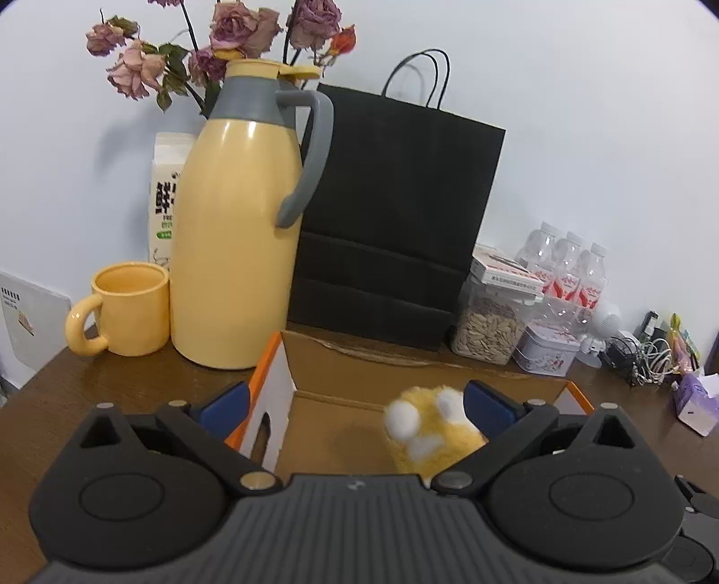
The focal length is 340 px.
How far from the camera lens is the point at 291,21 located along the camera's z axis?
26.4 cm

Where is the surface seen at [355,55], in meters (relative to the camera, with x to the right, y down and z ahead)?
(-0.003, -0.388, 0.430)

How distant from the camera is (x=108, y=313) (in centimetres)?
27.8

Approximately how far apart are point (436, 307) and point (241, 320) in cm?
26.7

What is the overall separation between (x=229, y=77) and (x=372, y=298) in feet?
1.080

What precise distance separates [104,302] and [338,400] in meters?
0.266

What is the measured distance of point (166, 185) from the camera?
341 mm

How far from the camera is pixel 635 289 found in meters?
0.565

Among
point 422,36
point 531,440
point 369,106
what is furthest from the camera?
point 422,36

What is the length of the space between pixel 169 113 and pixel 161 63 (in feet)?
0.768

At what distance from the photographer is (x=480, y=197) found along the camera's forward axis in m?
0.400

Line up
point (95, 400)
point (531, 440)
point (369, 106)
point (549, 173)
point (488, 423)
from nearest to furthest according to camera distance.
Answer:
point (531, 440) → point (488, 423) → point (95, 400) → point (369, 106) → point (549, 173)

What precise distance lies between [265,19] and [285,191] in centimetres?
20.4

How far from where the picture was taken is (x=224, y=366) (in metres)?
0.330

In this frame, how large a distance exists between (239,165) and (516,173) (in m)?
0.449

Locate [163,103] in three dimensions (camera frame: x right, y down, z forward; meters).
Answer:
(-0.237, -0.242, 0.308)

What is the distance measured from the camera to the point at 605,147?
0.457m

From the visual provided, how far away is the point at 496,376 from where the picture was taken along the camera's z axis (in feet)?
1.049

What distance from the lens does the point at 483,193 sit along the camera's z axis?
0.397 metres

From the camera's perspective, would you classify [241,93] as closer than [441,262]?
Yes

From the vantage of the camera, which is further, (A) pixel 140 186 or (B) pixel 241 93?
(A) pixel 140 186

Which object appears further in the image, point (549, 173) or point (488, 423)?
point (549, 173)

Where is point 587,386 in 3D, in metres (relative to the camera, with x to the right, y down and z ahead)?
(0.405, 0.151, 0.475)
